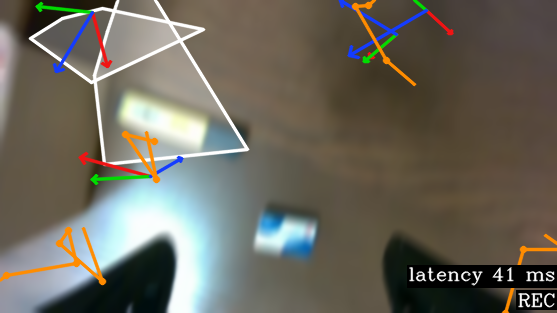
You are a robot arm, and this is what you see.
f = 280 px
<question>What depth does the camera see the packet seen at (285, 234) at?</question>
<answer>25.6 centimetres.</answer>
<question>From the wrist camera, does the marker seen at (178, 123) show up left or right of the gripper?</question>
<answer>Left.</answer>
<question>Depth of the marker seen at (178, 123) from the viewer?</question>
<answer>24.4 centimetres.</answer>
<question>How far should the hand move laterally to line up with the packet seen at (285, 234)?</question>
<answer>Right 0.7 centimetres.</answer>
